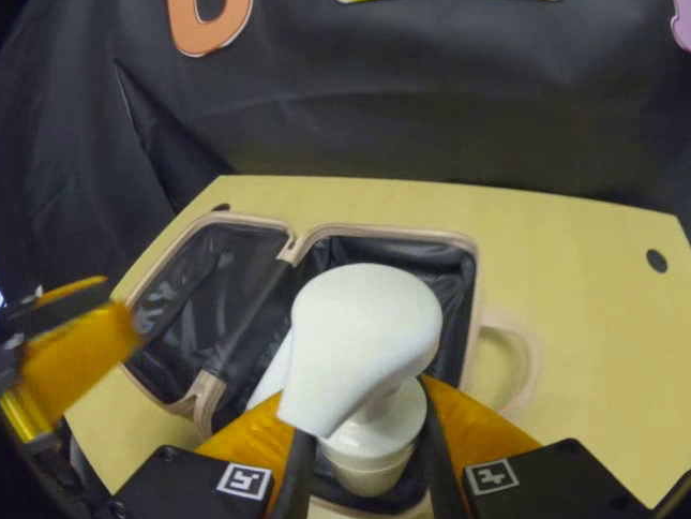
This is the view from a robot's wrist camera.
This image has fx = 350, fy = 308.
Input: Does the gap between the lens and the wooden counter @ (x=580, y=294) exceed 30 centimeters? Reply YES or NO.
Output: YES
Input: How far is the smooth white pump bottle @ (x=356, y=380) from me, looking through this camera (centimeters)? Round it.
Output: Close to 8 centimeters.
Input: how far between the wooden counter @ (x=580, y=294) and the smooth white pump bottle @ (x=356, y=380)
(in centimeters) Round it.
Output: Just about 42 centimeters.
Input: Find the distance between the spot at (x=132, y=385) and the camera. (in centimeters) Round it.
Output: Its depth is about 37 centimeters.
